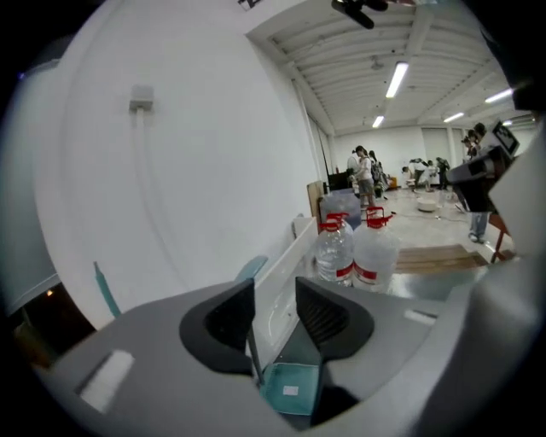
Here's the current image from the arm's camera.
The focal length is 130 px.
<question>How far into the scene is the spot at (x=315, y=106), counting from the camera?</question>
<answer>240.4 centimeters</answer>
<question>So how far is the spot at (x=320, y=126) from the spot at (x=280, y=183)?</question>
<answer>399.6 centimeters</answer>
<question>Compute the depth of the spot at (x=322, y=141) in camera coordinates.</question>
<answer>341.9 centimeters</answer>
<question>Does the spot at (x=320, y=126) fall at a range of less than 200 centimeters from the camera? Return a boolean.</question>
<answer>False</answer>
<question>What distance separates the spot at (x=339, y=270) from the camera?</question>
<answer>68.3 centimeters</answer>
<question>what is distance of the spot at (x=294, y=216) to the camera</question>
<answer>108.6 centimeters</answer>
